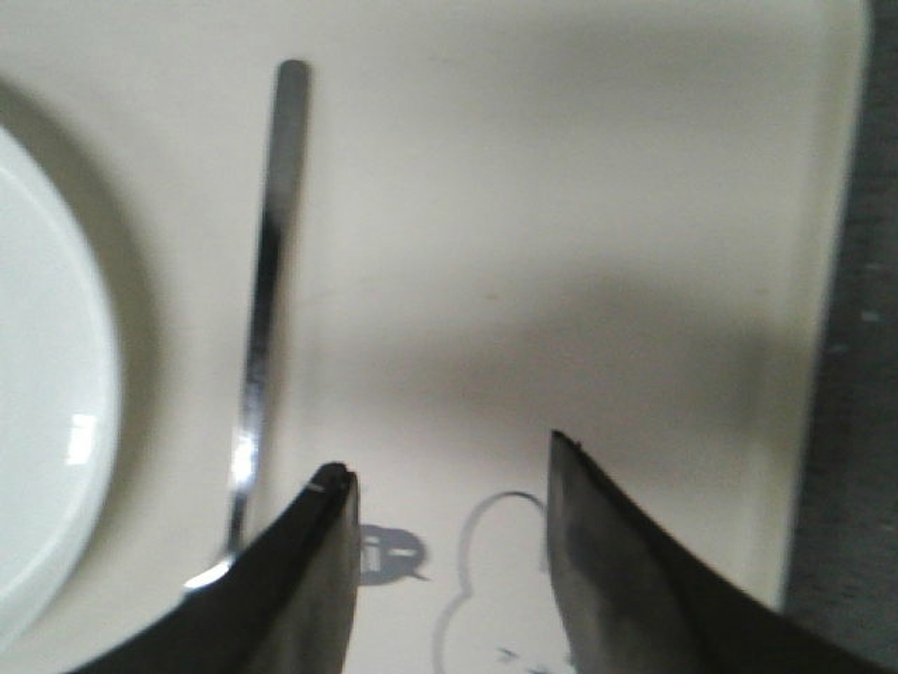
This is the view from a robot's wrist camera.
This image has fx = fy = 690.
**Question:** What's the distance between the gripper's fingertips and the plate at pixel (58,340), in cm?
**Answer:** approximately 13.4 centimetres

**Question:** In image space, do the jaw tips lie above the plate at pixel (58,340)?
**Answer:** no

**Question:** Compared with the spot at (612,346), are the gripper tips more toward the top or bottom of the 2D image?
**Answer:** bottom

